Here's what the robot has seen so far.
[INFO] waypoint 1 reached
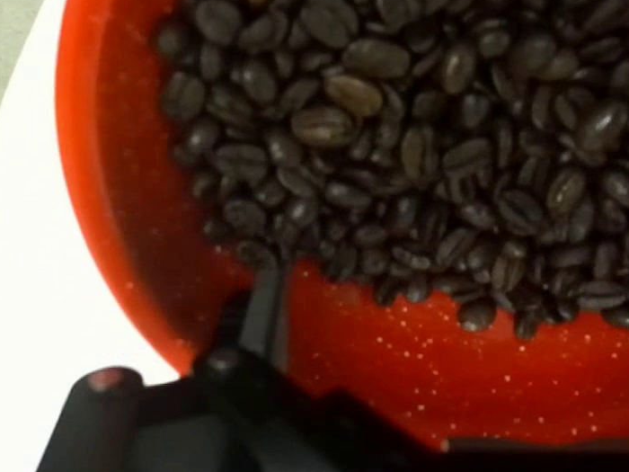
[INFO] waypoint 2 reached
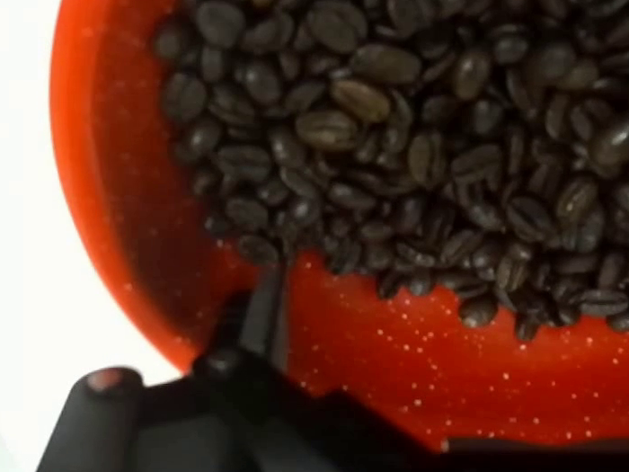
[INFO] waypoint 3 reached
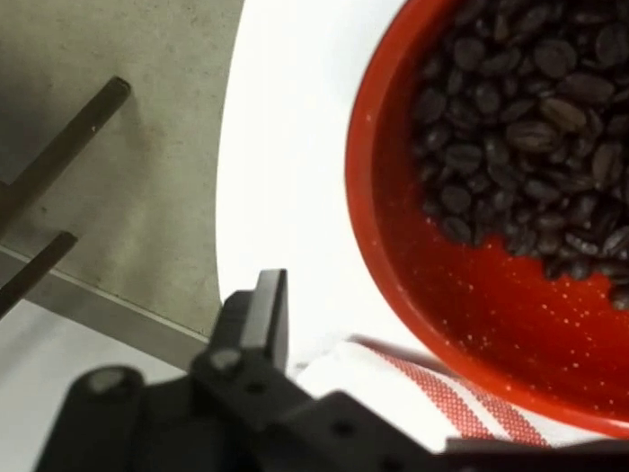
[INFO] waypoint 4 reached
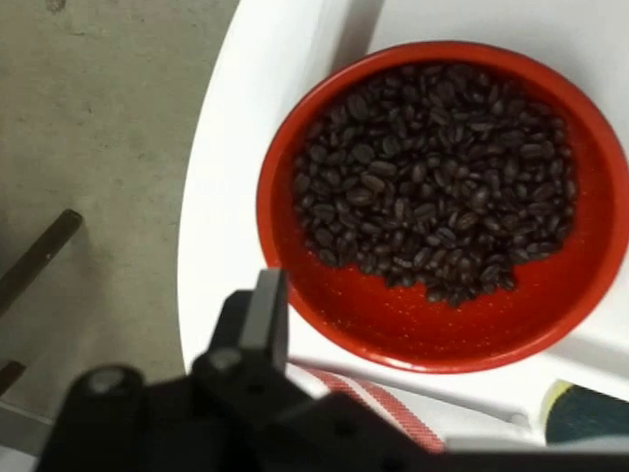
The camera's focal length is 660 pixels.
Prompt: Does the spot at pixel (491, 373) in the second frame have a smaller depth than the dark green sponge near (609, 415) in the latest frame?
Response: Yes.

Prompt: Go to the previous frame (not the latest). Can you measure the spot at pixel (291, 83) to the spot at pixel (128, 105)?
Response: Approximately 1.072 meters.

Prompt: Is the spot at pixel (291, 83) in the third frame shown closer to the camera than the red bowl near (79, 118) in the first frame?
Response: No.

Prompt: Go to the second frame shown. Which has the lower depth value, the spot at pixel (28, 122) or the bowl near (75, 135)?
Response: The bowl near (75, 135).

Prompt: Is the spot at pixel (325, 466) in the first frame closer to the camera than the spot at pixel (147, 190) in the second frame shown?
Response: Yes.

